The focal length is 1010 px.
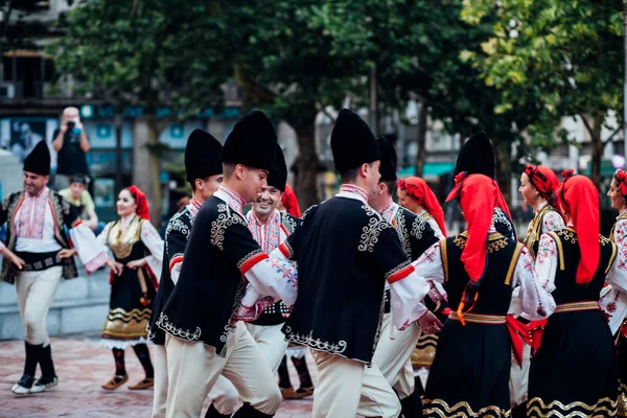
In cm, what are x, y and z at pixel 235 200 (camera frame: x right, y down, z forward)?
(-44, -5, 567)

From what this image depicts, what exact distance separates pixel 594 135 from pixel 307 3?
22.3ft

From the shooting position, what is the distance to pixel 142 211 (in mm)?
9883

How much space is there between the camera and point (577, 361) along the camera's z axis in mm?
6379

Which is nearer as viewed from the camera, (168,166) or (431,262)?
(431,262)

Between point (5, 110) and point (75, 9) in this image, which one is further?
point (5, 110)

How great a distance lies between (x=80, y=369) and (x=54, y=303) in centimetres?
273

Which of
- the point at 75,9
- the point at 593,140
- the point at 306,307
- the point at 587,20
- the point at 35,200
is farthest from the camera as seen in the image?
the point at 75,9

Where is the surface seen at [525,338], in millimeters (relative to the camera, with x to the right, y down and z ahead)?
(1341, 818, 6426)

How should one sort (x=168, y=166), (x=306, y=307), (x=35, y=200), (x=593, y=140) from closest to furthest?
1. (x=306, y=307)
2. (x=35, y=200)
3. (x=593, y=140)
4. (x=168, y=166)

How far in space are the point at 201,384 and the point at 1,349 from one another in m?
7.48

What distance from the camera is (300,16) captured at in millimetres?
21859

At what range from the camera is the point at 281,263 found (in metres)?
5.64

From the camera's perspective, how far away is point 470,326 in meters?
5.93

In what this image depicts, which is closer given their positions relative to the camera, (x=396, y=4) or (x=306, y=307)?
(x=306, y=307)

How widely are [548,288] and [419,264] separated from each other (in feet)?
3.00

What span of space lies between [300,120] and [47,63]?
23962 mm

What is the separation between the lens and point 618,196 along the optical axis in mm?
7828

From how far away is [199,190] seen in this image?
23.1 feet

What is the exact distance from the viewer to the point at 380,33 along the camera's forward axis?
843 inches

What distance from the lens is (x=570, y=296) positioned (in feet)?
21.2

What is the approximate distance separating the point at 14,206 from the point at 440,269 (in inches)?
198

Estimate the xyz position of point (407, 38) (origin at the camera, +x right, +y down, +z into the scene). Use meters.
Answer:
(1.97, -3.60, 21.34)
